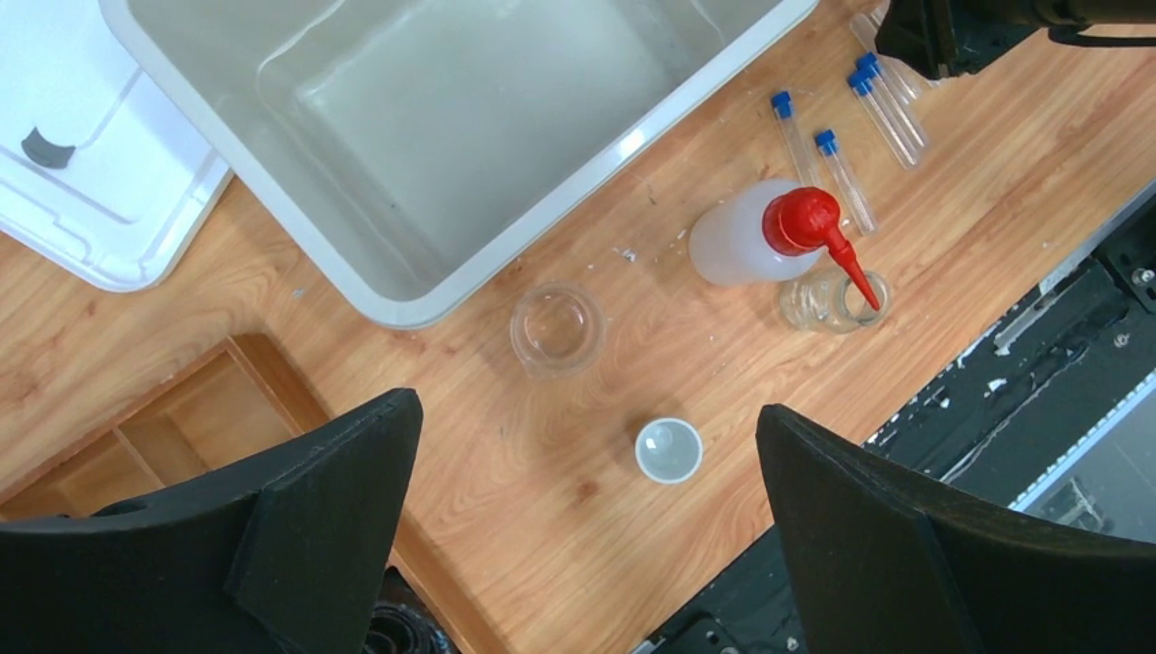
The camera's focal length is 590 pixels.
Which of the tiny white cup at [668, 443] or the test tube at [825, 139] sits with a smaller gap to the image's upper border? the test tube
If a sensor reports each object's distance from the lens in meters, which reading would be higher, the red nozzle at [800, 217] or the test tube at [825, 139]? the test tube
Someone facing the camera is told to glance toward the red nozzle at [800, 217]. With 12 o'clock straight ahead, should they glance nearer 9 o'clock or 3 o'clock? 9 o'clock
If the red nozzle at [800, 217] is ranked as more distant from the camera than the test tube at [825, 139], is that ranking wrong or correct? wrong
In image coordinates where y increases downward, which object has the bigger y value: the red nozzle at [800, 217] or the tiny white cup at [668, 443]? the tiny white cup
